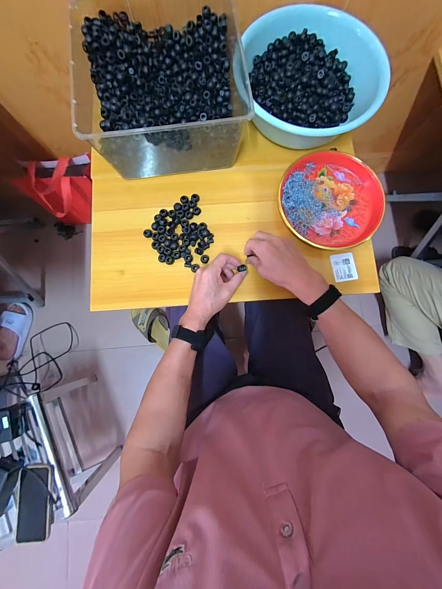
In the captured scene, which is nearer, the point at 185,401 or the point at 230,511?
the point at 230,511

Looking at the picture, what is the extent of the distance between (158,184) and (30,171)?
0.436 meters

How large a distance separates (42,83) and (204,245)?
1.893 feet

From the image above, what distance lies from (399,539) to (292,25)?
790 mm

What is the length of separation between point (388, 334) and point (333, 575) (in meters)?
0.880

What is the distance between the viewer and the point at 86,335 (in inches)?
36.63

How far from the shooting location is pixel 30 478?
55.2 cm

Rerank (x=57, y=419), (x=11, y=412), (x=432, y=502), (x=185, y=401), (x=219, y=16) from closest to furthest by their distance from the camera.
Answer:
(x=432, y=502)
(x=185, y=401)
(x=219, y=16)
(x=11, y=412)
(x=57, y=419)

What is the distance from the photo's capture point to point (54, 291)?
953mm

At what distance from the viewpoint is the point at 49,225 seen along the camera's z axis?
95.8 centimetres

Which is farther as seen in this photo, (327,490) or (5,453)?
(5,453)

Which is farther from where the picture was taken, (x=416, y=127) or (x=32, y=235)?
(x=32, y=235)

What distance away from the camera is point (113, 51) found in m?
0.442

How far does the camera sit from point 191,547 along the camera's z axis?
0.207 m

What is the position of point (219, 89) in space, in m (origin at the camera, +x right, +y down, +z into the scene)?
(-0.003, -0.415, 0.480)

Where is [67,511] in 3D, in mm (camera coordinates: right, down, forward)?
(-356, 505, 551)

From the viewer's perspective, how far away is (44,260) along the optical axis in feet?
3.163

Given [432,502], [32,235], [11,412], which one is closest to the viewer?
[432,502]

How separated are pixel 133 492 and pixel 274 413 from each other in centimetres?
21.5

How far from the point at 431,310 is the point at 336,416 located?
18.76 inches

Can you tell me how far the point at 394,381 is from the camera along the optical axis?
1.113 ft

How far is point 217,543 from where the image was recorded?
7.92 inches

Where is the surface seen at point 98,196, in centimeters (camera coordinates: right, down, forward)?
(-26.5, -21.2, 51.4)
